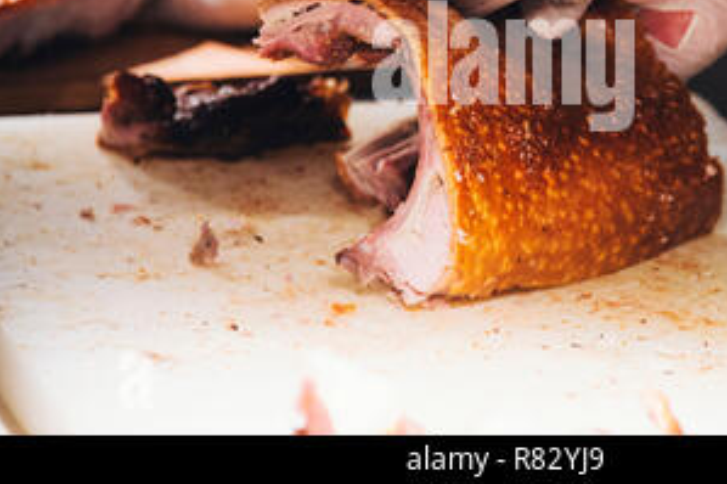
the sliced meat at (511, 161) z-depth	78.9 cm
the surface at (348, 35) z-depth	83.6 cm
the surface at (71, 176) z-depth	91.4 cm
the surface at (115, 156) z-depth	94.4 cm
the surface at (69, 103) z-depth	99.9 cm
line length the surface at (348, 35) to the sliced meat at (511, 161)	11.0 cm
